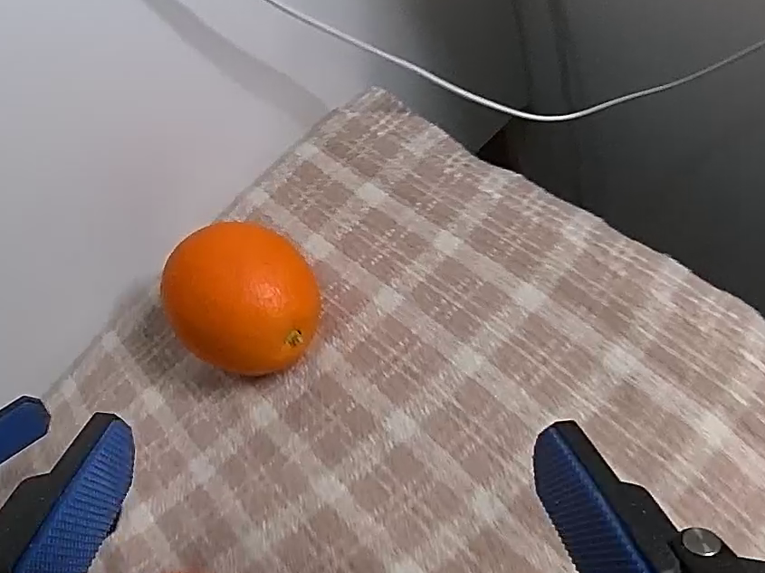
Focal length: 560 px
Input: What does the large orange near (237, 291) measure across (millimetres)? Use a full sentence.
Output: Edge to edge, the large orange near (237, 291) spans 64mm.
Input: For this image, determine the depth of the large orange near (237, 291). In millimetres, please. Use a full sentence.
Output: Relative to the camera, the large orange near (237, 291) sits at a depth of 222mm.
